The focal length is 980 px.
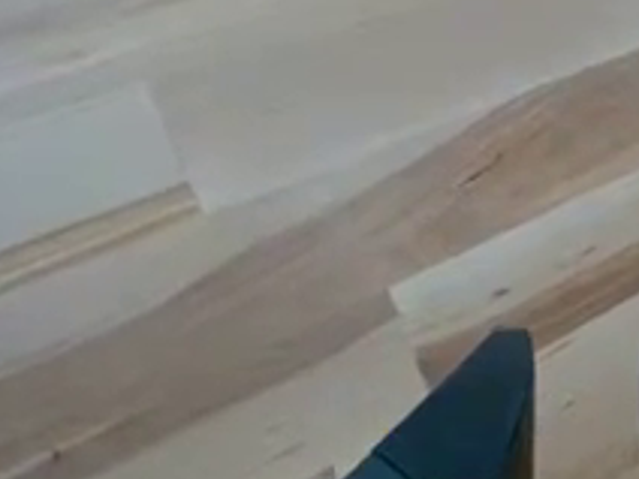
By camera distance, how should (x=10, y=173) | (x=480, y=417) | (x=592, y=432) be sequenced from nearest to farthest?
(x=480, y=417), (x=10, y=173), (x=592, y=432)

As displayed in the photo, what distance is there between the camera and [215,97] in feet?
1.039

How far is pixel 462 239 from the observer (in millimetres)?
343

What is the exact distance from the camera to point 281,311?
318 mm

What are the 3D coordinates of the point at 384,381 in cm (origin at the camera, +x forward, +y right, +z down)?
(32.8, 2.3, 4.7)

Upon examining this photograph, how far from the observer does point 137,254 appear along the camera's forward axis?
0.304 m

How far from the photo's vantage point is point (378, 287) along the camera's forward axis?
33.0 cm

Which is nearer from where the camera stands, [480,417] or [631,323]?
[480,417]

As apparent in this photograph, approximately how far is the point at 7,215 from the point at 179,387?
0.069 meters

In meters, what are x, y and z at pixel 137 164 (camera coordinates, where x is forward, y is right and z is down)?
(0.306, -0.052, -0.023)

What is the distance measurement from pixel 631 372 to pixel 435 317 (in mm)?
88

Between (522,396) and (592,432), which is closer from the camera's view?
(522,396)

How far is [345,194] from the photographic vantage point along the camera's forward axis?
329 millimetres

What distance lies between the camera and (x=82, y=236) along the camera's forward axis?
0.299 m

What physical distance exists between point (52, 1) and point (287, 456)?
15.3 cm

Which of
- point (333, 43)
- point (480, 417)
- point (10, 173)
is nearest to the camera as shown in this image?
point (480, 417)

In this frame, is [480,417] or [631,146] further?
[631,146]

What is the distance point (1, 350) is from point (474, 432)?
0.764 feet

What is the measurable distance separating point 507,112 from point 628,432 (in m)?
0.130

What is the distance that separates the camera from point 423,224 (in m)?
0.338

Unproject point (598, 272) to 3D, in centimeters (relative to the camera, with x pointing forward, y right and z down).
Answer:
(36.3, 10.7, 1.3)

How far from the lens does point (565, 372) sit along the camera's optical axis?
1.158ft

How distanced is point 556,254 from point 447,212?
0.157 feet
